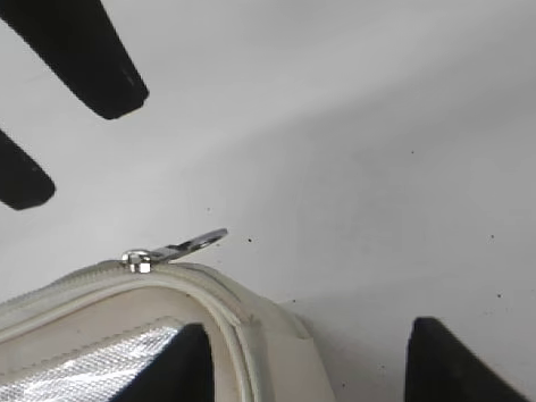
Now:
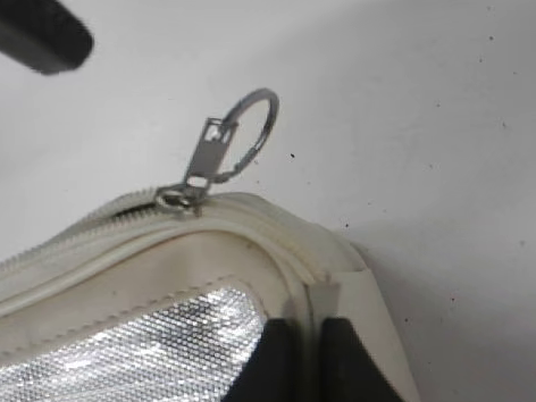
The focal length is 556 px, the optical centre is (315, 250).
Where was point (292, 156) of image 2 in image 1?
[249, 240]
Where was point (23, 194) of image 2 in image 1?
[11, 267]
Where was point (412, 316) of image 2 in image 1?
[348, 381]
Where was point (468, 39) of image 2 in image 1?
[396, 150]
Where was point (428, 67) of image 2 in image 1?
[364, 171]
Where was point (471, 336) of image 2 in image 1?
[398, 400]
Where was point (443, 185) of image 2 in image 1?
[375, 268]
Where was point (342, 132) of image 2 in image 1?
[292, 221]
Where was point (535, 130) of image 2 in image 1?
[449, 224]
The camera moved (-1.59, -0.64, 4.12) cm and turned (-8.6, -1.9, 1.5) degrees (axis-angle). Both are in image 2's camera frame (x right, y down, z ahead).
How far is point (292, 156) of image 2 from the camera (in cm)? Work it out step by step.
In image 1: (249, 240)
Lens distortion: small
Without the rotation = (249, 240) rotated by (8.6, 1.9, -1.5) degrees = (266, 157)
Disparity in x = 266 - 292 = -26 px
Pixels from centre = 266 - 315 = -49 px
Depth = (focal length * move right - pixels from centre * move ahead) / disparity = (556 * (-1.59) - (-49) * 4.12) / (-26) = (-884.04 - (-201.88)) / (-26) = -682.16 / (-26) = 26.2 cm
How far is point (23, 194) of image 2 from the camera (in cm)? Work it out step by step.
In image 1: (11, 267)
Lens distortion: small
Without the rotation = (11, 267) rotated by (8.6, 1.9, -1.5) degrees = (32, 191)
Disparity in x = 32 - 23 = 9 px, too small to triangulate
Estimated depth ≈ 29.1 cm
